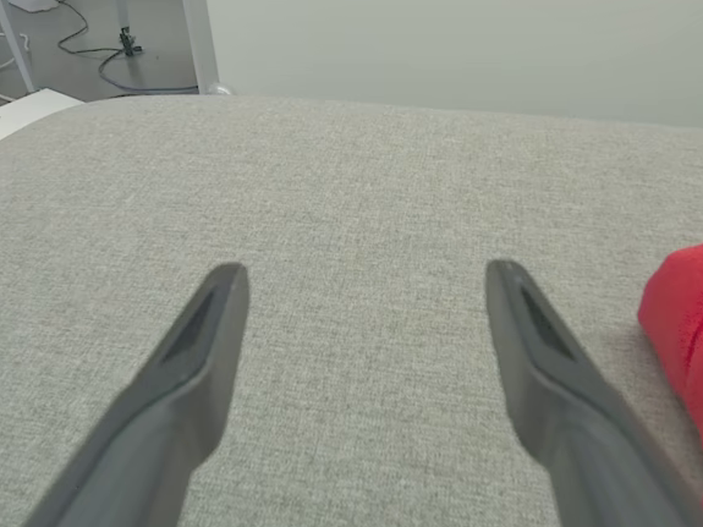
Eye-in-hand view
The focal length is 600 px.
Tell me the distance between the camera and the point at (286, 39). Answer in cm.

59.0 cm

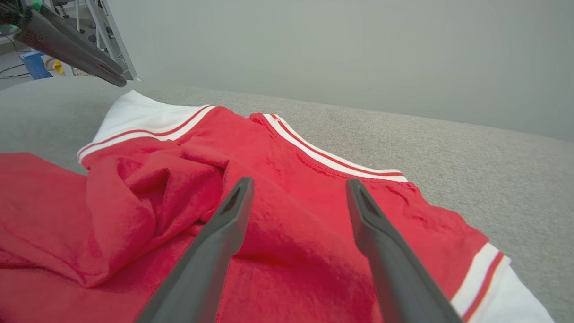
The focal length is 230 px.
Tell me the distance between the camera and the point at (547, 238). Answer in cm.

15.5 cm

